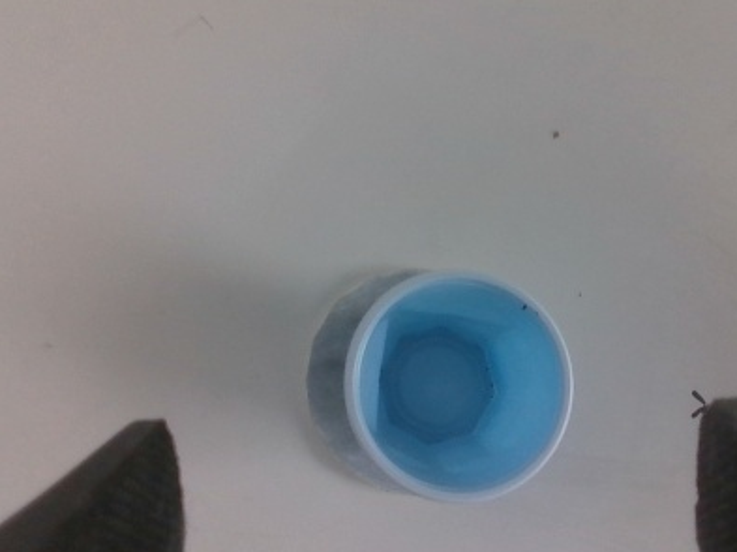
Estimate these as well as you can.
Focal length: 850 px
- Current distance from fingertips to the cup located at <447, 382>? Tell me briefly.
- roughly 22.2 cm
